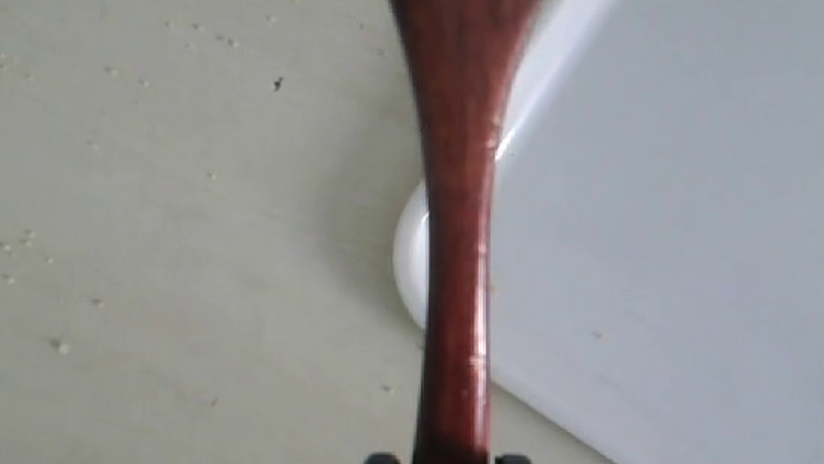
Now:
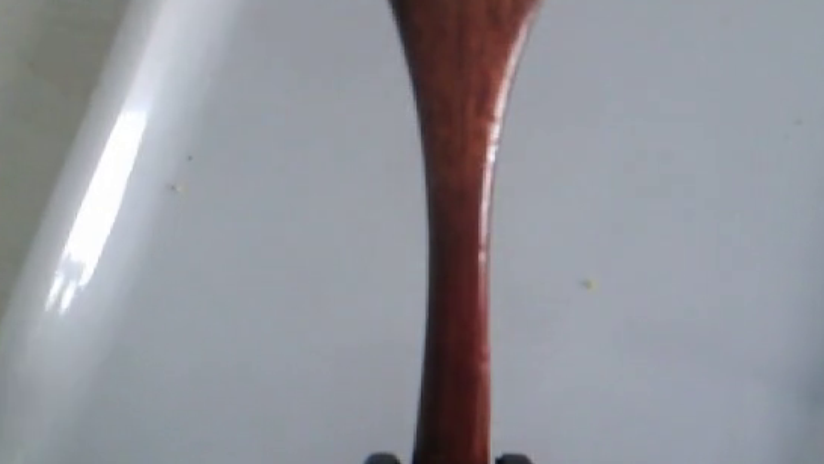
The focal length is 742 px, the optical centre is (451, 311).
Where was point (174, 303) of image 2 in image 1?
[633, 35]
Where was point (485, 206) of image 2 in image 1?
moved
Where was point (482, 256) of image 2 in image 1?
moved
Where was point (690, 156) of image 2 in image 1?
out of view
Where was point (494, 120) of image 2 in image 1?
moved
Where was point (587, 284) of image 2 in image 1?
out of view
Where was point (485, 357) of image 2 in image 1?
moved
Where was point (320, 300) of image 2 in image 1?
[737, 60]
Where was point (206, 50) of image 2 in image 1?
out of view
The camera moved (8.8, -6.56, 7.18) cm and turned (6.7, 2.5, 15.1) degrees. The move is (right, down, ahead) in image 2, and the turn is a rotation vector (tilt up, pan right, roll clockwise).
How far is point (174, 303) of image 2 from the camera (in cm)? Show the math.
In image 1: (633, 35)
Lens distortion: small
With the camera's turn undone = (633, 35) rotated by (-6.7, -2.5, -15.1) degrees = (530, 99)
Disparity in x = 530 - 174 = 356 px
Pixels from centre = 530 - 451 = 79 px
Depth = (focal length * move right - pixels from centre * move ahead) / disparity = (742 * 8.8 - 79 * 7.18) / 356 = (6529.6 - 567.22) / 356 = 5962.38 / 356 = 16.7 cm
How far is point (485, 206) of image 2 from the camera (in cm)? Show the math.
In image 1: it moved, so can't triangulate
Depth by eye ≈ 9.9 cm
